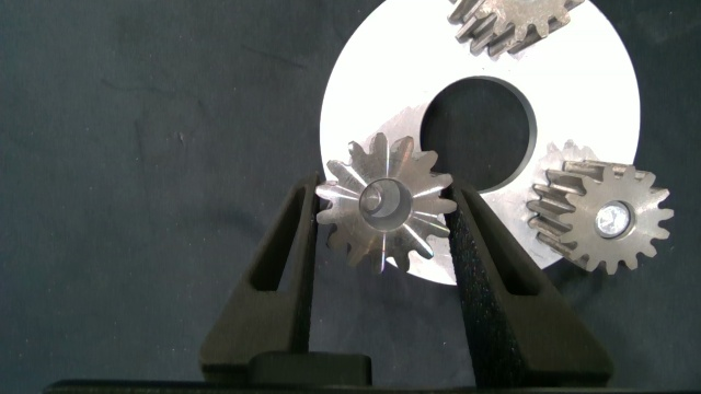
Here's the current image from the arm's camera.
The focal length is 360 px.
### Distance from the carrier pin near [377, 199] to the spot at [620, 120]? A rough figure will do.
5 in

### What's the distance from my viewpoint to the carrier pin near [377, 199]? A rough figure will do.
4 in

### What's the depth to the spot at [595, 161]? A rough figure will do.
6 in

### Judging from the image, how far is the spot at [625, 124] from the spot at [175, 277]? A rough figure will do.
9 in

